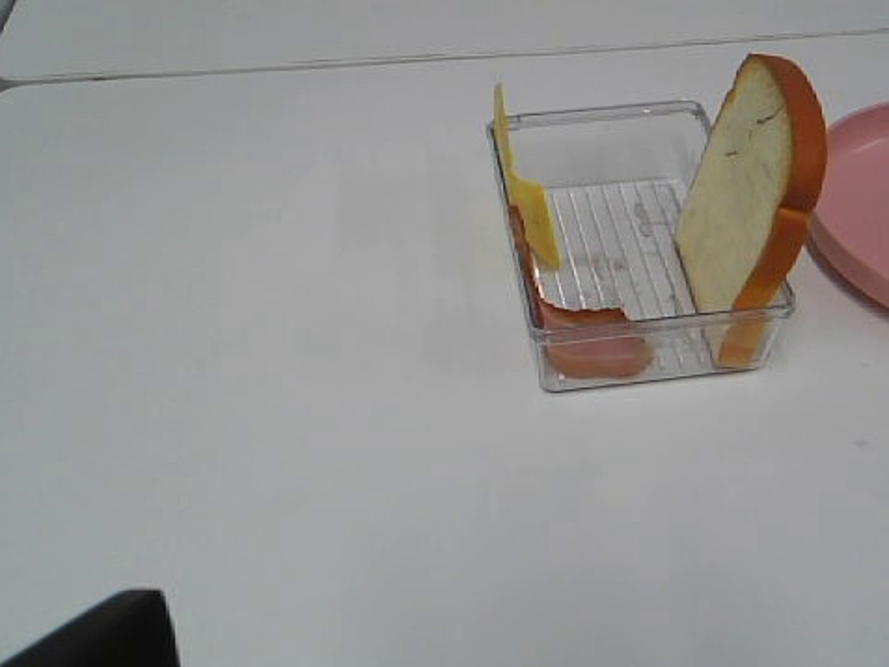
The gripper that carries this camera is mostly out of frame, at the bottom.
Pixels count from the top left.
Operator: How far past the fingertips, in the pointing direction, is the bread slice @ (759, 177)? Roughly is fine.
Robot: 35cm from the fingertips.
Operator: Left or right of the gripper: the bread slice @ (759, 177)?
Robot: That's right.
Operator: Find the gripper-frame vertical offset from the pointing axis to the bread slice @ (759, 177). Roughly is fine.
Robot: 2cm up.
